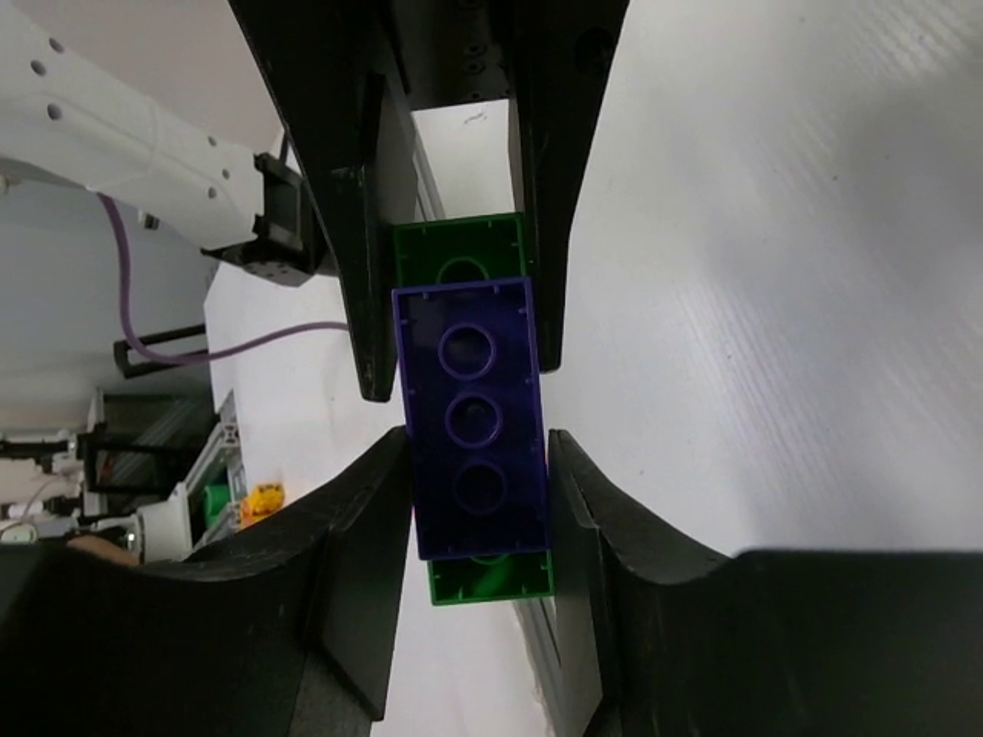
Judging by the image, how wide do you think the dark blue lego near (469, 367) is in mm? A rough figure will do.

31mm

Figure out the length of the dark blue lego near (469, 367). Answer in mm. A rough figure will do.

62mm

